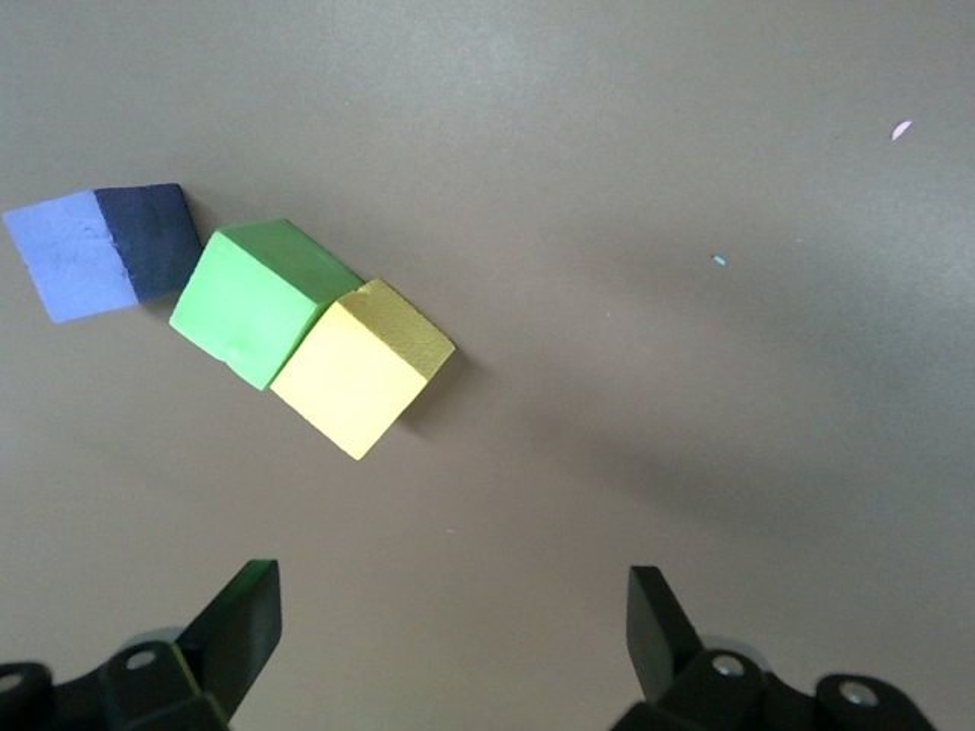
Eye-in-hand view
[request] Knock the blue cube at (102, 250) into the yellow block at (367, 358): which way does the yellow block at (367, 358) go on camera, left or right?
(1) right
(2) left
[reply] 1
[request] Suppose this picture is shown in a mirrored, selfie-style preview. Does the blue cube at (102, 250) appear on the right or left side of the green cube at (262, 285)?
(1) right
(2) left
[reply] 1
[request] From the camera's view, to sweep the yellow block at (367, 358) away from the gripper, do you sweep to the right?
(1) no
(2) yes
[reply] 1
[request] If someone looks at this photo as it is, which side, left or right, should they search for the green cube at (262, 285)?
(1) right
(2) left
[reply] 2
